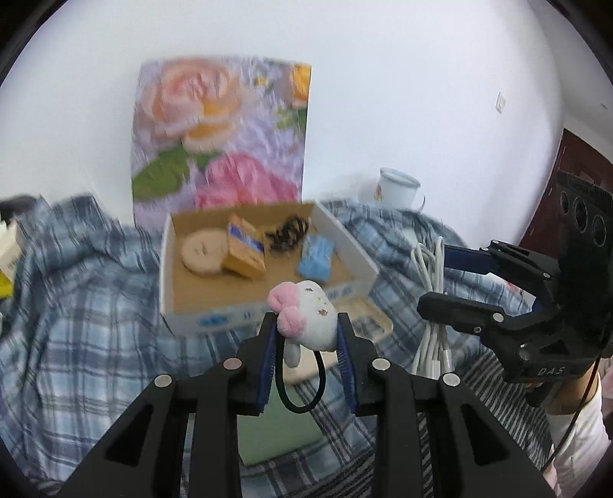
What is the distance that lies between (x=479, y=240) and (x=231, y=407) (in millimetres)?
1595

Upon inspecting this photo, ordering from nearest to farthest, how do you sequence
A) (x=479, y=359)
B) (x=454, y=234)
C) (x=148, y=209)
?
(x=479, y=359) < (x=148, y=209) < (x=454, y=234)

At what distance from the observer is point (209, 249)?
0.289 meters

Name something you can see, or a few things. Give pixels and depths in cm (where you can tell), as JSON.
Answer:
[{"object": "blue sponge", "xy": [316, 257], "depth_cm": 28.4}, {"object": "floral board", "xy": [218, 138], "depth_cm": 31.9}, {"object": "open cardboard box", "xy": [171, 245], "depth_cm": 27.2}, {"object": "cable", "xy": [438, 276]}, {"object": "white mug", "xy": [397, 190], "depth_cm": 48.9}]

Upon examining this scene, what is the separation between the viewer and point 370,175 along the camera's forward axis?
0.596 metres

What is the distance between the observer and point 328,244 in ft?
1.045

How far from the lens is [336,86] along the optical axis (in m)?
0.405

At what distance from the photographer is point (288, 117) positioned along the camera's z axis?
0.346 metres

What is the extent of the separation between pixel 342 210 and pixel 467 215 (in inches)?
37.85

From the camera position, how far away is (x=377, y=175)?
60.5cm

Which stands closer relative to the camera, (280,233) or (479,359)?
(479,359)

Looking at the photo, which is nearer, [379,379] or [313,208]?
[379,379]

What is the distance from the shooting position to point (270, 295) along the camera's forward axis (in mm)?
117

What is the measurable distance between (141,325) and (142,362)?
0.128ft

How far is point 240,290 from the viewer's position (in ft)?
0.878

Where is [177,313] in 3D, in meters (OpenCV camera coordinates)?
(-0.114, 0.048, 0.182)

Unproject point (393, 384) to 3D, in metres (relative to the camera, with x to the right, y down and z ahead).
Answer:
(0.029, 0.042, 0.066)

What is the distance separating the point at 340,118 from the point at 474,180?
0.799 metres
